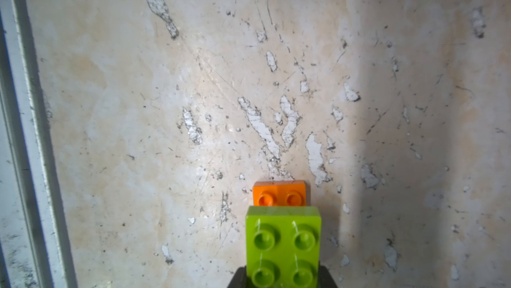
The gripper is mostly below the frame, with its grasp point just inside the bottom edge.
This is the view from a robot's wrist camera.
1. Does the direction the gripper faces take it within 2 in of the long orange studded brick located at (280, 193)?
Yes
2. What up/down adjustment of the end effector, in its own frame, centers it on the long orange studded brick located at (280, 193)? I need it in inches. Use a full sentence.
For the arm to point straight at the long orange studded brick located at (280, 193), its up/down shift in the end effector's frame is 1.0 in up.
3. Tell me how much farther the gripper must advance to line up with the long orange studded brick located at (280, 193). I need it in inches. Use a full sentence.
The fingertips would draw level with the long orange studded brick located at (280, 193) after a forward move of 1.3 in.
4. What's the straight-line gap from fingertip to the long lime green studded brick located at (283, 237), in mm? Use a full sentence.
The gap from the gripper tips to the long lime green studded brick located at (283, 237) is around 31 mm.
